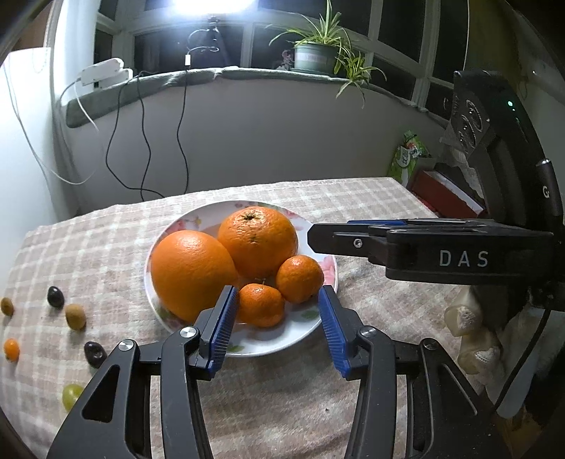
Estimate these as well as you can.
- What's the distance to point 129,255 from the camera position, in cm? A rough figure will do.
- about 21 centimetres
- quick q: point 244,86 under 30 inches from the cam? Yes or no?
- yes
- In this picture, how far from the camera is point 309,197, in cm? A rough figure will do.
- about 34 centimetres
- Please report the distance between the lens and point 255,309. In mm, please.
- about 148 millimetres
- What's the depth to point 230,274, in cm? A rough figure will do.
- about 14 centimetres
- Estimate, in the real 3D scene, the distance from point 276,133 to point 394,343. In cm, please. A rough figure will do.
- about 61 centimetres
